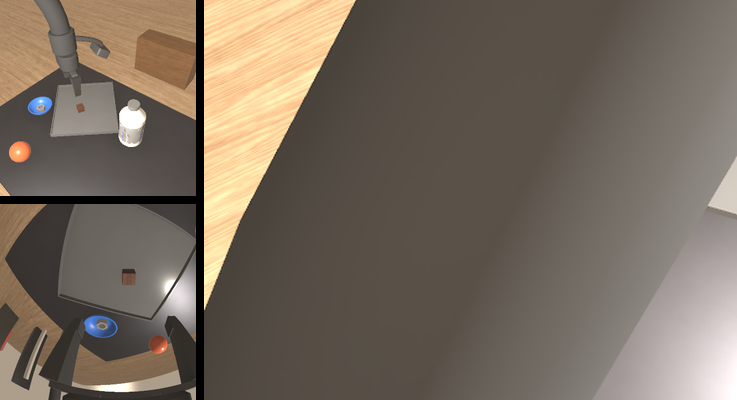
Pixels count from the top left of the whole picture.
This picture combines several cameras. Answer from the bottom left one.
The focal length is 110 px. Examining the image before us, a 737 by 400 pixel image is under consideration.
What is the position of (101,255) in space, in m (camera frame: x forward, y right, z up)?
(0.181, 0.004, 0.078)

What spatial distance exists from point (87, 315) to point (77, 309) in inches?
1.11

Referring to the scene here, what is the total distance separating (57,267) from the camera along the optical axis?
0.688 feet

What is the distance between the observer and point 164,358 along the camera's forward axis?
2.06m

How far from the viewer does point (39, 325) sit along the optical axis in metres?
1.77

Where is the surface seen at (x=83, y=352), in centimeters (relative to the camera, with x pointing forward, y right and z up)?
(210.3, -34.1, -101.4)

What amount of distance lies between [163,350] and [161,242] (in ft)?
0.89

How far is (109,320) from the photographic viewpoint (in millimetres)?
270

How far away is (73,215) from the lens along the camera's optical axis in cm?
14.0

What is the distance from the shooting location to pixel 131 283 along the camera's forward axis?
7.11 inches

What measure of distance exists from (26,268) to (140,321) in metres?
0.31

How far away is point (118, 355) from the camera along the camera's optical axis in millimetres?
391

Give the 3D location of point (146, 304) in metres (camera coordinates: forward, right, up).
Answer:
(0.228, 0.106, -0.007)

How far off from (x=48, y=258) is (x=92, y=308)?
0.476ft

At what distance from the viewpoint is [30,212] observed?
0.75 m

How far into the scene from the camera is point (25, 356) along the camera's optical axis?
1349 mm
